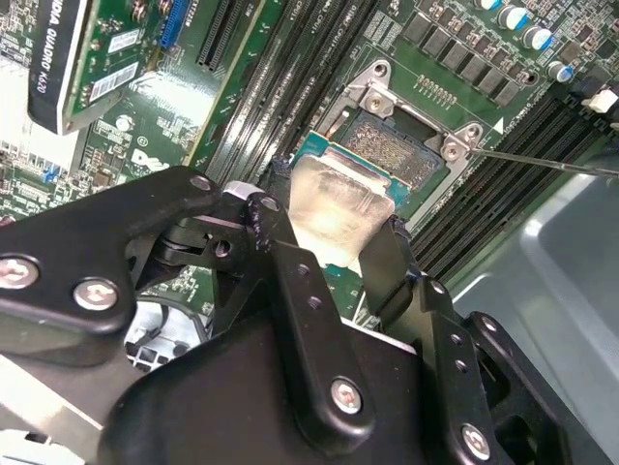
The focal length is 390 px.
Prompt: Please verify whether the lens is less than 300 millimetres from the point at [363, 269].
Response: yes

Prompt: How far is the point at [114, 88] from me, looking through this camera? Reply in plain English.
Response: 134 millimetres.

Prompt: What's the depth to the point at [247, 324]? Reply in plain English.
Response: Somewhere near 76 millimetres.

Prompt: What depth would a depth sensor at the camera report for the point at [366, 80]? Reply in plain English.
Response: It's 172 millimetres away.

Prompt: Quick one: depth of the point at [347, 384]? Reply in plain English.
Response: Roughly 64 millimetres.

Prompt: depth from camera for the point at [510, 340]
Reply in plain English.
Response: 109 millimetres, roughly.

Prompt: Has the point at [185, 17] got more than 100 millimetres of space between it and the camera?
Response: yes

